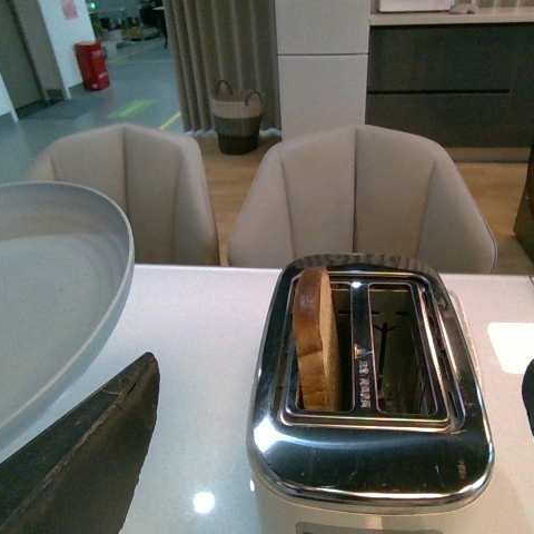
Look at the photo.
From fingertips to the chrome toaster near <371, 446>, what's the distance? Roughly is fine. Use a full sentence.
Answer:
The Euclidean distance from the gripper fingertips to the chrome toaster near <371, 446> is 178mm.
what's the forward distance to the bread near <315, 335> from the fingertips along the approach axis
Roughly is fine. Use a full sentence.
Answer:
Ignoring sideways offset, the bread near <315, 335> is ahead of the fingertips along the approach axis by 156mm.
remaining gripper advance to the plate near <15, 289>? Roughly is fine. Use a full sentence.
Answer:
Along the tool axis, the plate near <15, 289> sits beyond the tool tip by 127mm.
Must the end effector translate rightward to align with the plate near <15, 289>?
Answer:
No.
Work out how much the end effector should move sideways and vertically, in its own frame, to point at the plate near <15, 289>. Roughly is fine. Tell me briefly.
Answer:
The gripper should go 166mm to the left and 59mm down.
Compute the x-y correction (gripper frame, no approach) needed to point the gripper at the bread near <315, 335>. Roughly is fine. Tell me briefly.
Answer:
You'd move 1mm to the left and 112mm down.
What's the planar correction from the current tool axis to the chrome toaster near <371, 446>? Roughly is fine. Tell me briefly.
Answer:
The gripper should go 31mm to the right and 146mm down.
